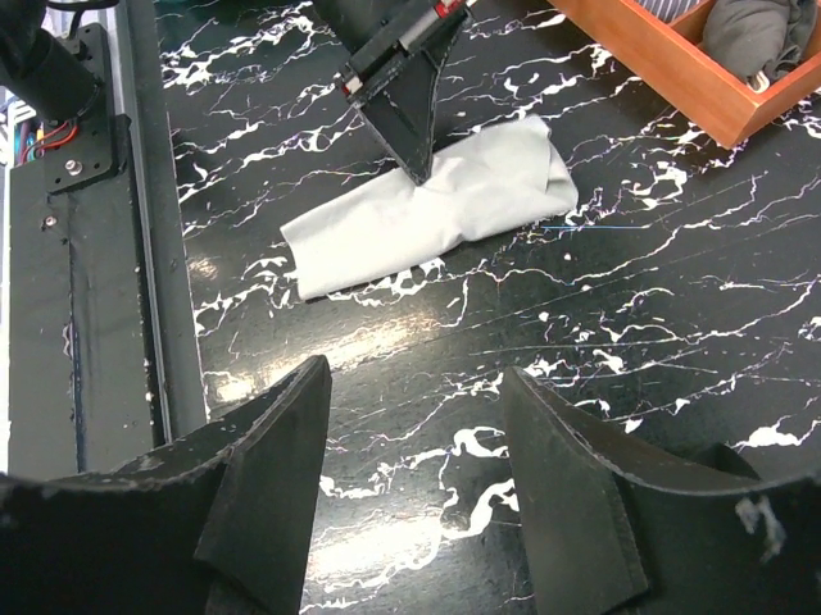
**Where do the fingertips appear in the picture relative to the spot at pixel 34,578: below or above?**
above

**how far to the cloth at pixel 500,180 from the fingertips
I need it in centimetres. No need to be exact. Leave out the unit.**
27

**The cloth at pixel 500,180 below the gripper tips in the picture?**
no

